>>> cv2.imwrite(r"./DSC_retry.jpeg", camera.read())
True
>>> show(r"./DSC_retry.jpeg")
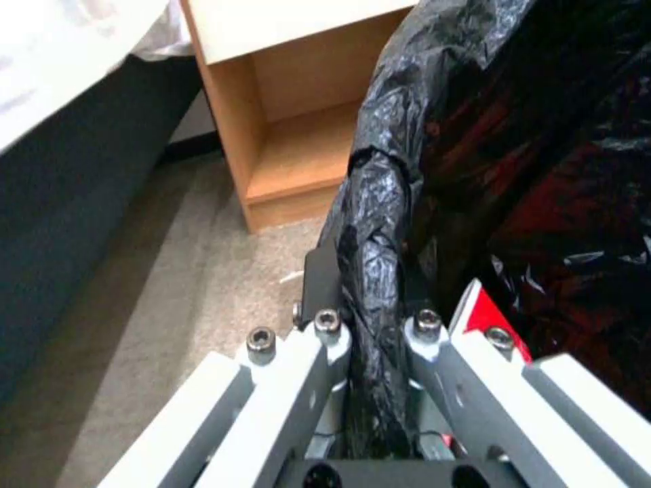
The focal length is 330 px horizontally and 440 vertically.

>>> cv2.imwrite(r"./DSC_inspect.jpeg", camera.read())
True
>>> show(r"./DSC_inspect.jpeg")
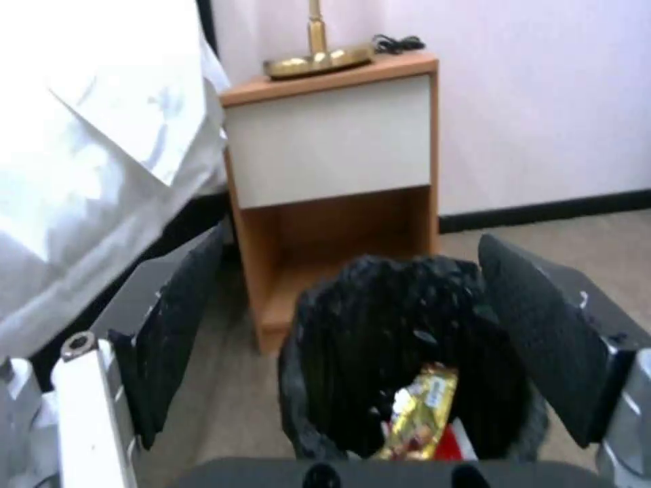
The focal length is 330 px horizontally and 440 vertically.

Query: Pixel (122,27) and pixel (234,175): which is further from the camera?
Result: Between pixel (234,175) and pixel (122,27), the one that lies farther from the camera is pixel (234,175).
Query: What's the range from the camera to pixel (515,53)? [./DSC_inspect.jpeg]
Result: The photo places pixel (515,53) at a depth of 0.902 meters.
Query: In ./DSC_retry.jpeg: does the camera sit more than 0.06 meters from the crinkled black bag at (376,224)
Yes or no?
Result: Yes.
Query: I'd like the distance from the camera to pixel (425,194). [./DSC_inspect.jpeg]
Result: The depth of pixel (425,194) is 0.684 meters.
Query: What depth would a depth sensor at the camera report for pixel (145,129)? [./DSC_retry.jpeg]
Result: The depth of pixel (145,129) is 0.563 meters.
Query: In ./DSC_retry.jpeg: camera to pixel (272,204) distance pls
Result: Pixel (272,204) lies at roughly 0.732 meters from the camera.
